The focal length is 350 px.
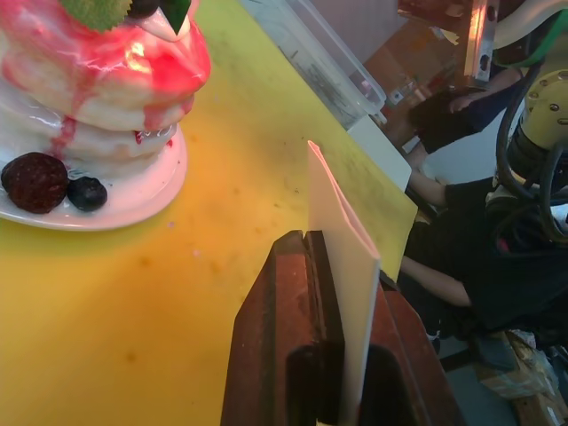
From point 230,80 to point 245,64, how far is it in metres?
0.050

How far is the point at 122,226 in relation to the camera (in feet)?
0.443

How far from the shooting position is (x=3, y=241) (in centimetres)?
11.7

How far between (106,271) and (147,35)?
8.7 centimetres

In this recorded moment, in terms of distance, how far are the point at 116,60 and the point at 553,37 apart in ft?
0.700

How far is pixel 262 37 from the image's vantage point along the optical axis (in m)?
0.410

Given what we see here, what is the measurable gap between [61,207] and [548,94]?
289 mm

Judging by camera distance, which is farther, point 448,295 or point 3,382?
point 448,295

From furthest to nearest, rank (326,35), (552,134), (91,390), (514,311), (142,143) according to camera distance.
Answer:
(514,311) → (326,35) → (552,134) → (142,143) → (91,390)

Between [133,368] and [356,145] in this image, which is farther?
[356,145]

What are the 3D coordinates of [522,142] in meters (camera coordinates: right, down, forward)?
(0.183, -0.051, 0.266)

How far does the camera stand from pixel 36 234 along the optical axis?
0.409 feet

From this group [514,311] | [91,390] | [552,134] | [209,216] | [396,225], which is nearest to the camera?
[91,390]

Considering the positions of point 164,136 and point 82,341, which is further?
point 164,136

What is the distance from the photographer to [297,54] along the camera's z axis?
1.536 feet

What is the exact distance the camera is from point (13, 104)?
108 mm

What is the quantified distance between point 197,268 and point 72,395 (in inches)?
2.74

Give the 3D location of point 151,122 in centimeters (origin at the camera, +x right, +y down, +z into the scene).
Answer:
(-4.9, -3.1, 12.8)

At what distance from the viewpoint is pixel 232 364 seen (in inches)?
2.26

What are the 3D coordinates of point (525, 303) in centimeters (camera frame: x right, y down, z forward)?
(59.0, 23.4, 84.2)

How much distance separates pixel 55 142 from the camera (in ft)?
0.380

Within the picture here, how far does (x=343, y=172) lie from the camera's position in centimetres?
35.6

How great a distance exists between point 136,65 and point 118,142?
31 mm
